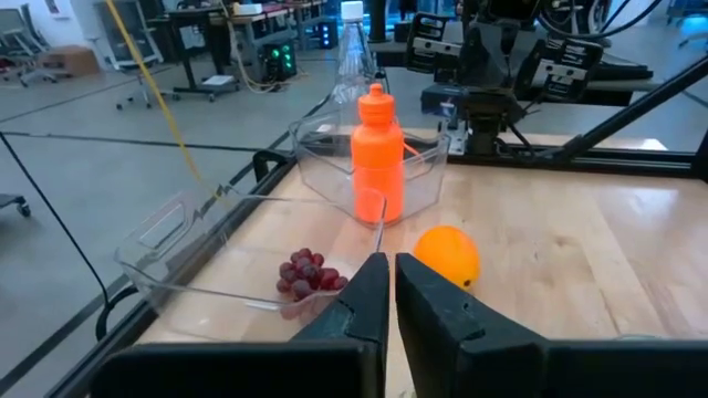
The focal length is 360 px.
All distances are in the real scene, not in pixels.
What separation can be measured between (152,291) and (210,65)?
5096 millimetres

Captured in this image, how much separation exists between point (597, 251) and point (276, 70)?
465.6cm

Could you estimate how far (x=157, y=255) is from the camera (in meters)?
0.397

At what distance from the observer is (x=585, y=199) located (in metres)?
0.556

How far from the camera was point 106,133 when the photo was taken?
3.302m

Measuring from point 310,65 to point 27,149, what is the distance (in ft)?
10.912

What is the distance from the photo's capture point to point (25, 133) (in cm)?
339.8

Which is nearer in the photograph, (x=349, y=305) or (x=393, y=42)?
(x=349, y=305)

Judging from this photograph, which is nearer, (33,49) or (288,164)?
(288,164)

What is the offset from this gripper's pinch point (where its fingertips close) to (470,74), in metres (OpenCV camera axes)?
(0.102, -0.146, 0.242)

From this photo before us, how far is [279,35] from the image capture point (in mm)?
4709

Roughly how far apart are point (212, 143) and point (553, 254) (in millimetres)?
2949

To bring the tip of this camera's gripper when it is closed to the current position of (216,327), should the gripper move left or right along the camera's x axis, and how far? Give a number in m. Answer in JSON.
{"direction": "left", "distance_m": 0.157}

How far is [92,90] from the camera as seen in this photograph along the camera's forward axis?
455.5cm

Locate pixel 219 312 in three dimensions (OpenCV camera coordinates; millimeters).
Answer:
(-140, 112, 364)

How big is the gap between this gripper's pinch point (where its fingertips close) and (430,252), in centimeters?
28.9

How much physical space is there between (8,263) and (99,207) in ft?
1.693

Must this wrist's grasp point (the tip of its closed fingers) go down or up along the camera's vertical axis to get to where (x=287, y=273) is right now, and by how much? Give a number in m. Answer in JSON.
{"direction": "down", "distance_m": 0.056}

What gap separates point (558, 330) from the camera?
0.360 m

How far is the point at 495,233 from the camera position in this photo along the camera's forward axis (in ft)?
1.631

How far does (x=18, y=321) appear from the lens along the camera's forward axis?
4.852ft

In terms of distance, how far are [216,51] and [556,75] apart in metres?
4.713

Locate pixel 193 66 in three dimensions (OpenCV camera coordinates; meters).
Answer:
(-2.161, -1.795, 4.692)

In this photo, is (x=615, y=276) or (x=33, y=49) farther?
(x=33, y=49)

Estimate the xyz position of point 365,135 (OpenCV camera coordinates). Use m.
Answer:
(0.011, -0.088, 0.465)

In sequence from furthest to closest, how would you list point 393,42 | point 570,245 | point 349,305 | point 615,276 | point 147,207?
1. point 147,207
2. point 393,42
3. point 570,245
4. point 615,276
5. point 349,305

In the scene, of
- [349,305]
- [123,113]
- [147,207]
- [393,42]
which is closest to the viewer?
[349,305]
